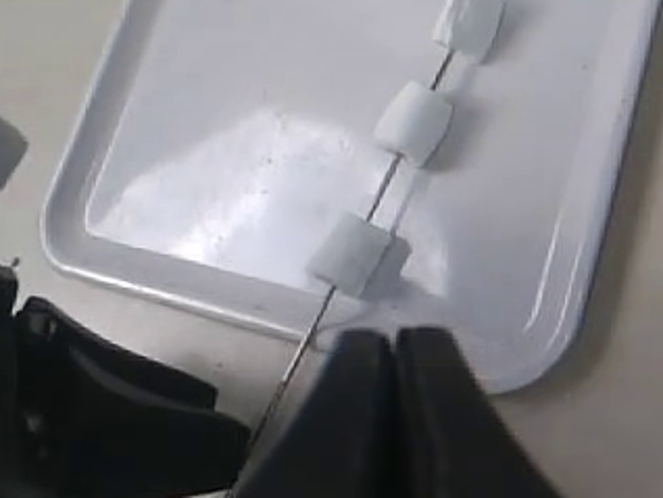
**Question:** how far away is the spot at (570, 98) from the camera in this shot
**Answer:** 0.355 m

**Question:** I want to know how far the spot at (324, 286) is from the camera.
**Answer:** 0.389 m

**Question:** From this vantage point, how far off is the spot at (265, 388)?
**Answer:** 0.393 m

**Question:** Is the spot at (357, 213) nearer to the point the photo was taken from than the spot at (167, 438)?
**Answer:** no

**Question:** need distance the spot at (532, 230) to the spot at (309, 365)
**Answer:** 0.097 m

